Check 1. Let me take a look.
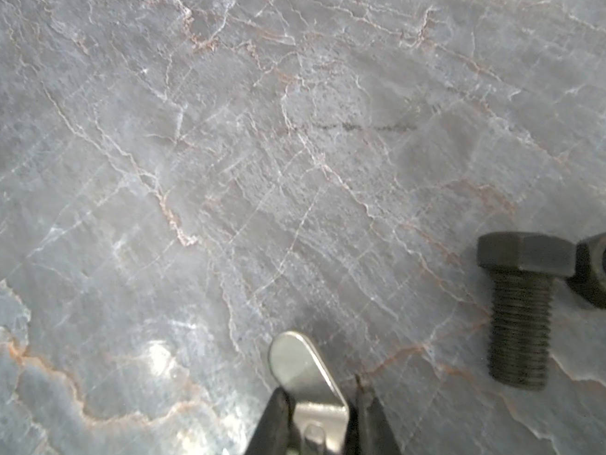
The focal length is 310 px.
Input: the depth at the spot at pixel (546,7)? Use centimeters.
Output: About 12.4 cm
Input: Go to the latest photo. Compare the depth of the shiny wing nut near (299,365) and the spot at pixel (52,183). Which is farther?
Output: The spot at pixel (52,183)
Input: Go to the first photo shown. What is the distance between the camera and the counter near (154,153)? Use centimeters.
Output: About 12.7 cm
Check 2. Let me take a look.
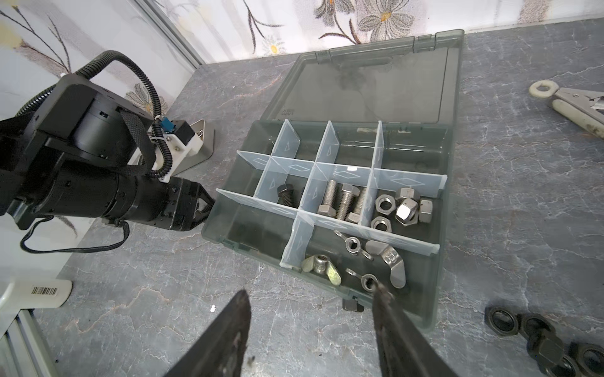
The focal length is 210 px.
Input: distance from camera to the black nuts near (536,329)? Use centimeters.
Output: About 17.4 cm
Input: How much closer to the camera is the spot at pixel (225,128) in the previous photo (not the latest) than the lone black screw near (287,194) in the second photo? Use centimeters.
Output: 19.0 cm
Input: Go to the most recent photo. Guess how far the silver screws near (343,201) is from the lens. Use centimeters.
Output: About 27.7 cm
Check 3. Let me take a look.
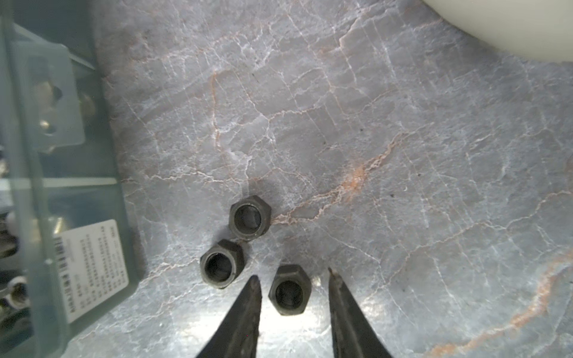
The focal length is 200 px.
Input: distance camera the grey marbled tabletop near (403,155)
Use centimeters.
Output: About 11.3 cm
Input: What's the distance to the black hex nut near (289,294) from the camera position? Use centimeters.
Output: About 10.9 cm
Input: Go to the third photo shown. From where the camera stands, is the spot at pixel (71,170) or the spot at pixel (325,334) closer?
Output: The spot at pixel (71,170)
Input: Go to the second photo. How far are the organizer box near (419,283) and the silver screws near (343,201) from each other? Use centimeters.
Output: About 11.6 cm
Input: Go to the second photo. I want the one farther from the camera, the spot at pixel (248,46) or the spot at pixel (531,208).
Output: The spot at pixel (248,46)
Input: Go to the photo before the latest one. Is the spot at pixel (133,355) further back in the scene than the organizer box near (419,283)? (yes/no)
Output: Yes
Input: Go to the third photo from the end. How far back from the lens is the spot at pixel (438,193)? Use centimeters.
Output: About 11.1 cm
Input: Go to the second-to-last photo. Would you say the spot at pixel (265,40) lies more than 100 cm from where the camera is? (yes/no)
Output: No
